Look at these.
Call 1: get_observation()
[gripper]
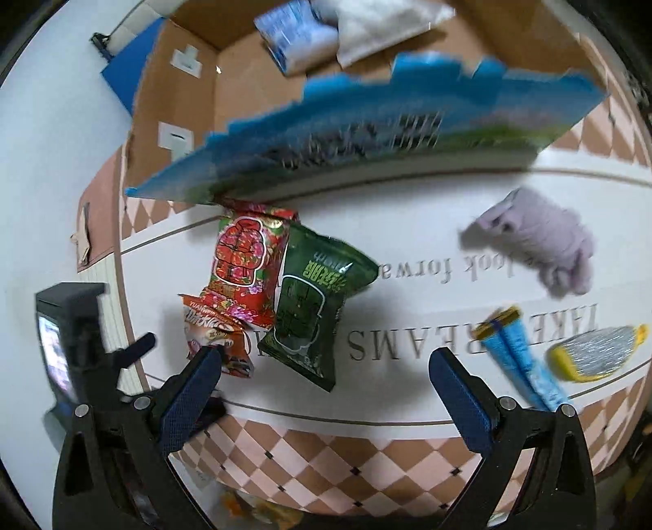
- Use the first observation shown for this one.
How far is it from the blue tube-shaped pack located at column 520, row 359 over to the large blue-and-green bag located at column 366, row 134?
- 20.5 centimetres
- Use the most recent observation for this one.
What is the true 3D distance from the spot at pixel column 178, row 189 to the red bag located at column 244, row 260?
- 8.1 centimetres
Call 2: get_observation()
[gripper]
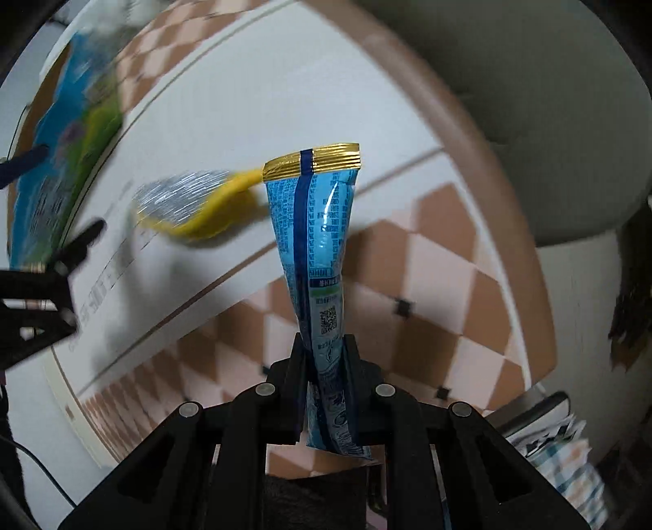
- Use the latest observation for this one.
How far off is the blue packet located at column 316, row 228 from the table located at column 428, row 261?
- 9.2 centimetres
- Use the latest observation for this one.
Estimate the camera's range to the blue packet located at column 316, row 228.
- 7.6 centimetres
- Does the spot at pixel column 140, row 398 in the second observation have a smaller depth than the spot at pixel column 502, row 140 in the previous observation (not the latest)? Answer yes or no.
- no
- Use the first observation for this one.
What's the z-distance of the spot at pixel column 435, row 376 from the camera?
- 9.9 centimetres
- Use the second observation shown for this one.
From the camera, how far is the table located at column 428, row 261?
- 14.1 centimetres
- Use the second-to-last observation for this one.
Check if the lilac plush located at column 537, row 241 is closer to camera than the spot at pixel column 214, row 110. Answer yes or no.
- yes
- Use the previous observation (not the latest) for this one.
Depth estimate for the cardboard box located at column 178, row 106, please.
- 17.9 centimetres
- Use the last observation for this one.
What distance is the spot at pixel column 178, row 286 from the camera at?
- 18.0 centimetres
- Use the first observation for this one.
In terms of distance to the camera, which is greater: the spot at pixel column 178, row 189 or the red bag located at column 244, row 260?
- the red bag located at column 244, row 260
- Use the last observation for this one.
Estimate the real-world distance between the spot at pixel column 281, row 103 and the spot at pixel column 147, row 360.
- 26.7 centimetres
